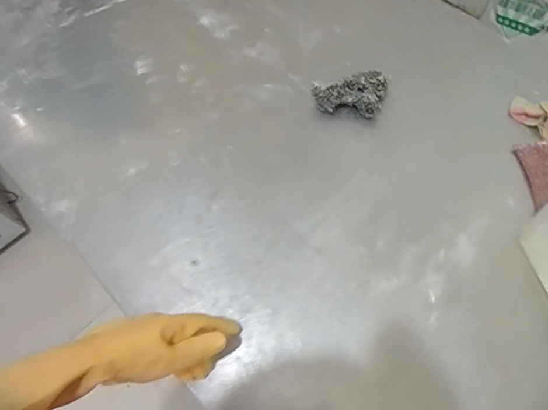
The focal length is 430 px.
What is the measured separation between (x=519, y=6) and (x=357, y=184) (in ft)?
3.31

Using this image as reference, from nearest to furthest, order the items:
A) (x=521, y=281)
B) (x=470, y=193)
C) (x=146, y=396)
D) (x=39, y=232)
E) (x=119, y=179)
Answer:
(x=521, y=281), (x=470, y=193), (x=119, y=179), (x=146, y=396), (x=39, y=232)

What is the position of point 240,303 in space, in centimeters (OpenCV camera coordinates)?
(-4.5, 13.5, 59.7)

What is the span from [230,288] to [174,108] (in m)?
0.34

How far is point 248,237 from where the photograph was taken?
2.103ft

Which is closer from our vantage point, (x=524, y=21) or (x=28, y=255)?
(x=524, y=21)

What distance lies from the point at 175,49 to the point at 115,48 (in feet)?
0.36

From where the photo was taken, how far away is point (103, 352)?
1.439ft

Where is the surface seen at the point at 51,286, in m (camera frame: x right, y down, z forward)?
(-0.806, 0.296, 1.647)

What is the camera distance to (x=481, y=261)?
58.6cm

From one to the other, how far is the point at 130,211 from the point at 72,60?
0.34m

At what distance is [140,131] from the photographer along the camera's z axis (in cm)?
75.3

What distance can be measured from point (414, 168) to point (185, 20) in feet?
1.69

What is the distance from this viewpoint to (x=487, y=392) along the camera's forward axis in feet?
1.68

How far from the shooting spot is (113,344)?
1.472ft

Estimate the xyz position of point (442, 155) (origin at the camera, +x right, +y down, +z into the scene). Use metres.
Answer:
(0.272, -0.081, 0.682)

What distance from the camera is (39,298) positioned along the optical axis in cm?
163.7

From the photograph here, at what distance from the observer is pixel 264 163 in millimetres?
701

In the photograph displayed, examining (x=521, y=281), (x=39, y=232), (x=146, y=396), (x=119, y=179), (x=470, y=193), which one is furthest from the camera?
(x=39, y=232)

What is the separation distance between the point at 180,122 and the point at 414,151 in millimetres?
394

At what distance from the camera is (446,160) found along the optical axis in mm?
676

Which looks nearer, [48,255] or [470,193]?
[470,193]

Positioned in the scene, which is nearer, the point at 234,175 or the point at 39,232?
the point at 234,175
